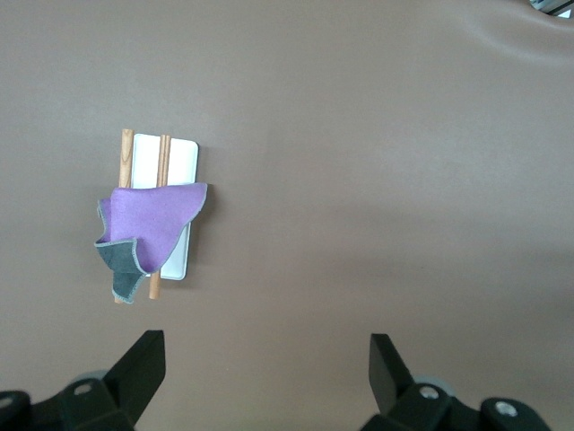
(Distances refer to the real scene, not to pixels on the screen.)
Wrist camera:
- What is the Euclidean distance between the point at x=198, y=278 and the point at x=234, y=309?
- approx. 8.5 cm
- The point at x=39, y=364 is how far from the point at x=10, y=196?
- approx. 30.1 cm
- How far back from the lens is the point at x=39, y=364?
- approx. 61.7 cm
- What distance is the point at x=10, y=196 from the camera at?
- approx. 57.1 cm
